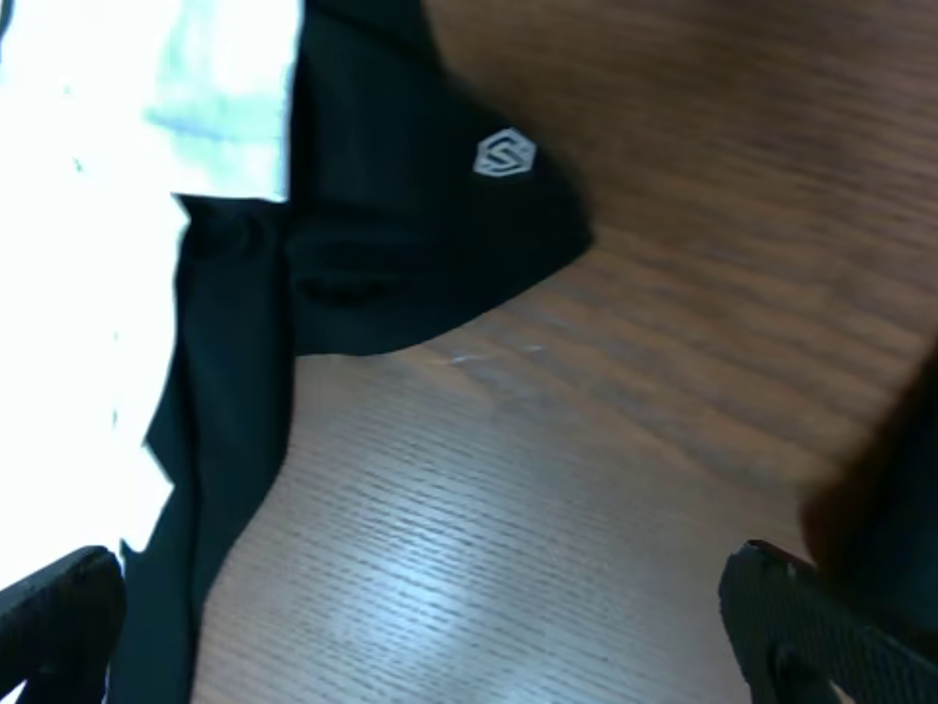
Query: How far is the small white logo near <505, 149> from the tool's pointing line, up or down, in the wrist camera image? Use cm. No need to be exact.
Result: up: 4 cm
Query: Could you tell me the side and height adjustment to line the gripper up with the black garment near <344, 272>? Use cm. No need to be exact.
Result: left: 3 cm / up: 0 cm
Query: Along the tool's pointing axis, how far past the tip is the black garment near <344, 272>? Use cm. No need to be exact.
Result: around 13 cm
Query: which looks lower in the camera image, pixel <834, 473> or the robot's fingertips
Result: the robot's fingertips
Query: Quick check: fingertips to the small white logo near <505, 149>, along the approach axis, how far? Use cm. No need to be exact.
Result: around 15 cm
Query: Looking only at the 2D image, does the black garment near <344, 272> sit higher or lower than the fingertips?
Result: higher
